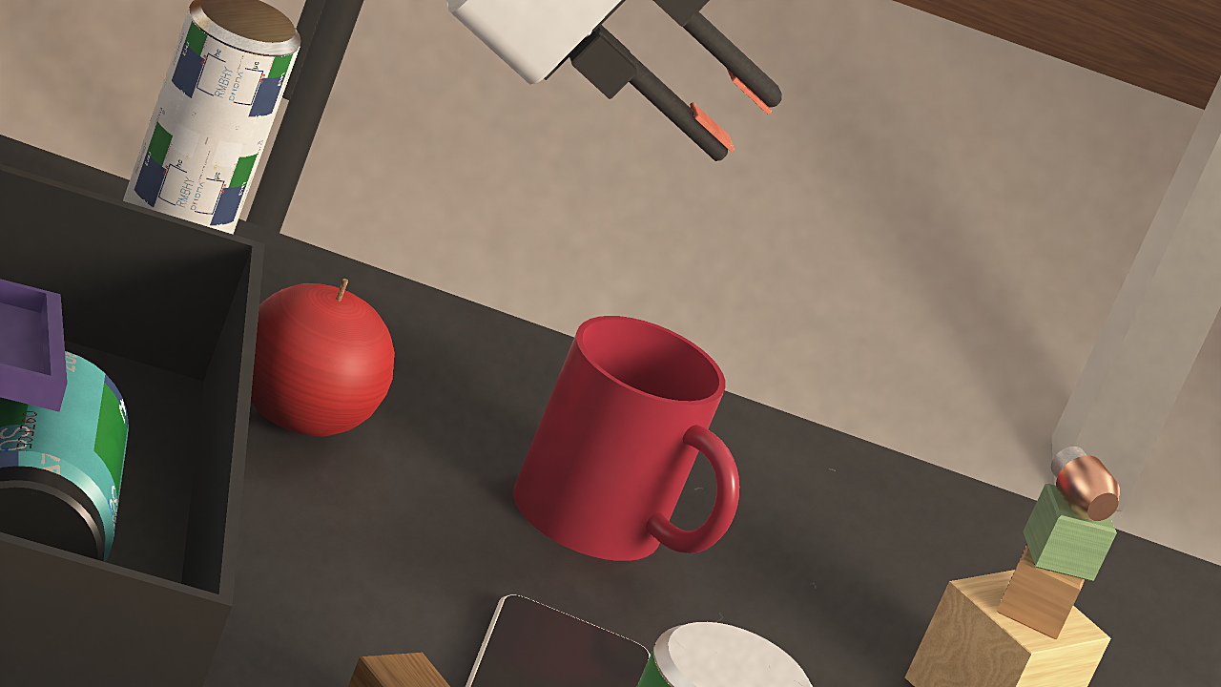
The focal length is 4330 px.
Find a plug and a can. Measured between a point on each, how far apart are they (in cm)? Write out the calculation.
Plug: pixel (1086, 484), depth ≈ 186.6 cm
Can: pixel (215, 112), depth ≈ 195.8 cm
Difference in the image plane ≈ 41.7 cm
Depth difference = 195.8 − 186.6 = 9.2 cm
Distance = √(difference in the image plane² + depth difference²) = √(41.7² + 9.2²) = 42.7 cm
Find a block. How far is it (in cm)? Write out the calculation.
Position in the image: (1039, 596)
Opposite edges: (1011, 578), (1071, 606)
Size in the image = √((1071 − 1011)² + (606 − 578)²) = 66 px
Actual size ≈ 2.9 cm
Depth = focal length × actual size ÷ size in the image = 4330 × 2.9 ÷ 66 = 190.3 cm
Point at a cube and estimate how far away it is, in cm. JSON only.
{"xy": [1001, 643], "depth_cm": 189.3}
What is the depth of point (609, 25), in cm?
414.8
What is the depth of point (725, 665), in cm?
164.5
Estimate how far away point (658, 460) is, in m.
1.91
